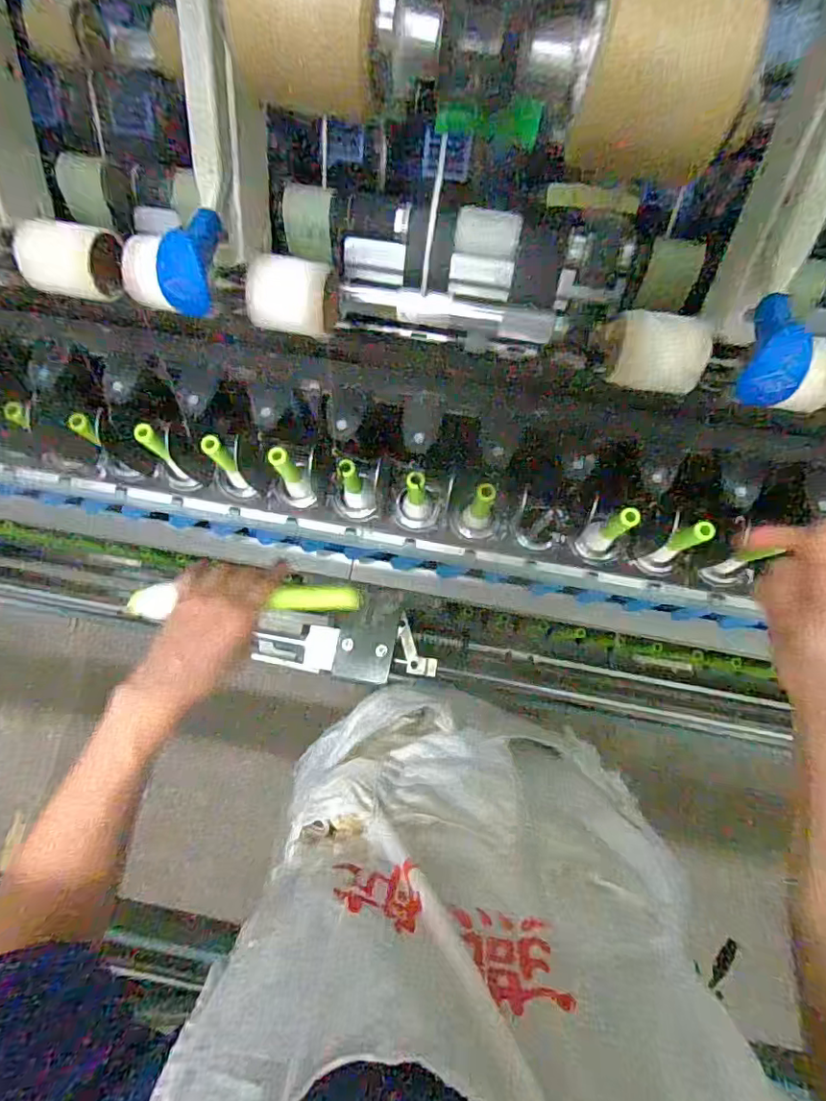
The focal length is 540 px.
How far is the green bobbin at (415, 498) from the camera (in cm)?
58.0
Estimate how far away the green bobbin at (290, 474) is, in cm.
59.4
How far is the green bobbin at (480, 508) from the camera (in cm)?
58.0
